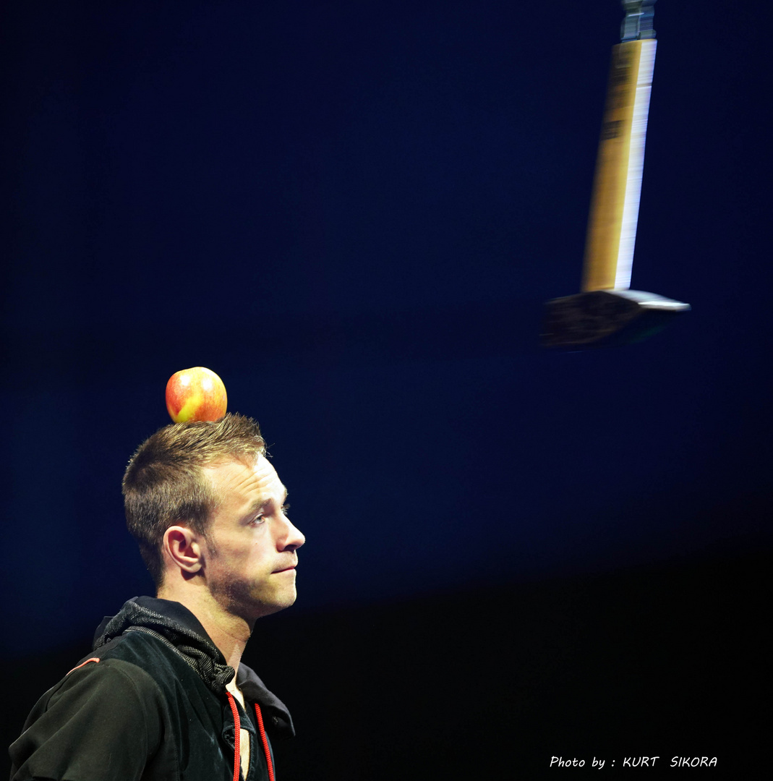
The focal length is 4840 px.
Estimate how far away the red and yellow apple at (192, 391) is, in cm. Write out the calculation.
Edges: (165, 394), (226, 395)
Actual size: about 7.1 cm
Size in the image = sqrt((226 - 165)^2 + (395 - 394)^2) = 61 px
Distance = focal length * actual size / size in the image = 4840 * 7.1 / 61 = 563.3 cm
